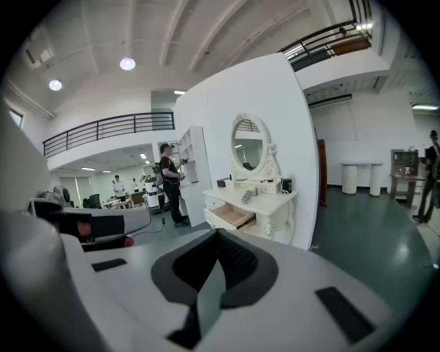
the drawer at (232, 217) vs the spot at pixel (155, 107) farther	the spot at pixel (155, 107)
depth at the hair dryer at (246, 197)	73.8 cm
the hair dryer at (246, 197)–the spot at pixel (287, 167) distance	46.0 cm
